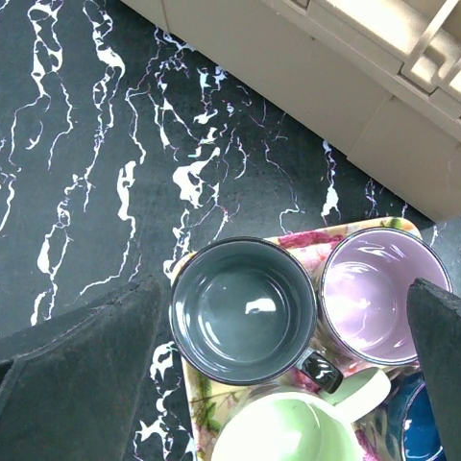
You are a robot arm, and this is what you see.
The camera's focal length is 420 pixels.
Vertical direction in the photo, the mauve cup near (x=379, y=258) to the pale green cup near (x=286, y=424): down.
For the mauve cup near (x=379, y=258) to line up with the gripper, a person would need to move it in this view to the left.
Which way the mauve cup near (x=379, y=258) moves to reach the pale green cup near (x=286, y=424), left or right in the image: left.
